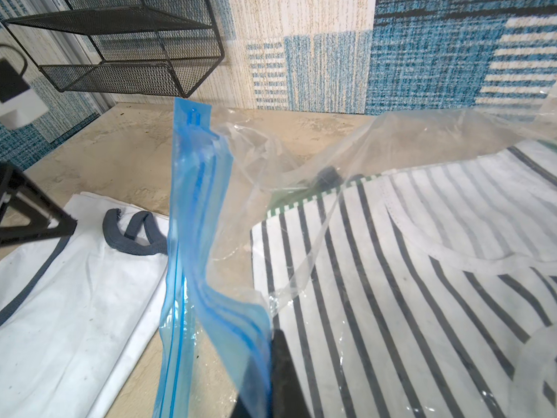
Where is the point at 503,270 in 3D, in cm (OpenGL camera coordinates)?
(16.6, -4.2, -19.1)

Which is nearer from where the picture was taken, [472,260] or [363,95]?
[472,260]

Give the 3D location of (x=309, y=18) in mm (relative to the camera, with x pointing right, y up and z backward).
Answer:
(43, 255, -360)

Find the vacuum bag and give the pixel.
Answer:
[244, 188]

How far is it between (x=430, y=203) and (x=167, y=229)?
11.26 inches

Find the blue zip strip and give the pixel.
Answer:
(194, 219)

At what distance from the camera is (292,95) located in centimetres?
44.4

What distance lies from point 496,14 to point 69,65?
654mm

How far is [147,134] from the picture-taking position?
0.479 m

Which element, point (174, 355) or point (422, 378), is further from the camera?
point (174, 355)

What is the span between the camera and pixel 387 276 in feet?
0.662

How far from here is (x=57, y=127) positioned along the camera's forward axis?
1.859 feet

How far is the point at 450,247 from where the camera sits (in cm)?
20.9

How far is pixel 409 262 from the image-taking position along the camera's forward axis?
0.664 feet

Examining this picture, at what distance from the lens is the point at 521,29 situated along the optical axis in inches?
11.57

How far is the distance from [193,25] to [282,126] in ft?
0.643

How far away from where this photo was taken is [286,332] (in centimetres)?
19.9

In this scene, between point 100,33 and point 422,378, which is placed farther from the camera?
point 100,33

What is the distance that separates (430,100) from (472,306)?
29.9cm
